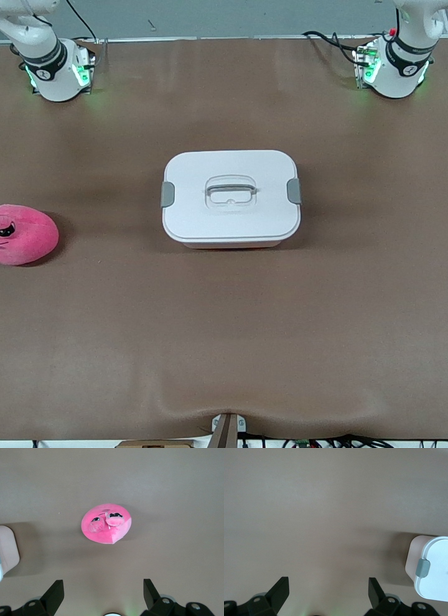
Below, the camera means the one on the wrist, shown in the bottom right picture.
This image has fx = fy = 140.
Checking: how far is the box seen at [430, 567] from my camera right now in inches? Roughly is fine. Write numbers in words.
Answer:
eighteen inches
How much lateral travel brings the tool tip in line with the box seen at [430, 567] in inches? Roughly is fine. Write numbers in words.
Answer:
right: thirteen inches
